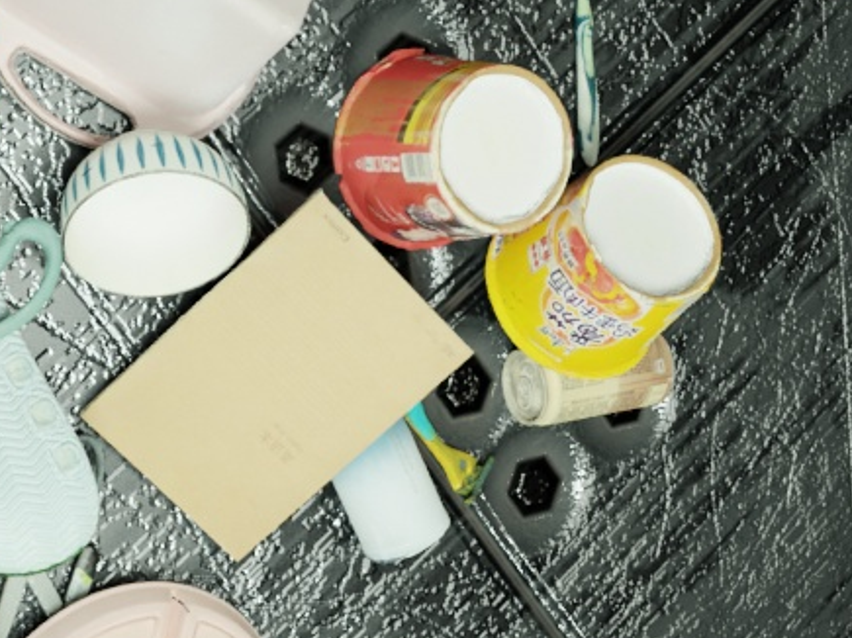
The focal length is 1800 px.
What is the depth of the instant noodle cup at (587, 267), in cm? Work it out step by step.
Edge pixels: (511, 341), (707, 199)
Real size ≈ 16.6 cm
Apparent size = √((707 - 511)² + (341 - 199)²) = 242 px
Depth = focal length × real size / apparent size = 1800 × 16.6 / 242 = 123.5 cm
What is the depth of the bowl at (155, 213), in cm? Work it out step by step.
Edge pixels: (60, 213), (250, 213)
Real size ≈ 11.8 cm
Apparent size = 250 - 60 = 190 px
Depth = focal length × real size / apparent size = 1800 × 11.8 / 190 = 111.8 cm
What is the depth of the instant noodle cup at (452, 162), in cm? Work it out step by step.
Edge pixels: (332, 148), (574, 148)
Real size ≈ 16.1 cm
Apparent size = 574 - 332 = 242 px
Depth = focal length × real size / apparent size = 1800 × 16.1 / 242 = 119.8 cm
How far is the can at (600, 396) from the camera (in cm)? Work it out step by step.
Edge pixels: (501, 391), (675, 374)
Real size ≈ 12.6 cm
Apparent size = √((675 - 501)² + (391 - 374)²) = 175 px
Depth = focal length × real size / apparent size = 1800 × 12.6 / 175 = 129.6 cm
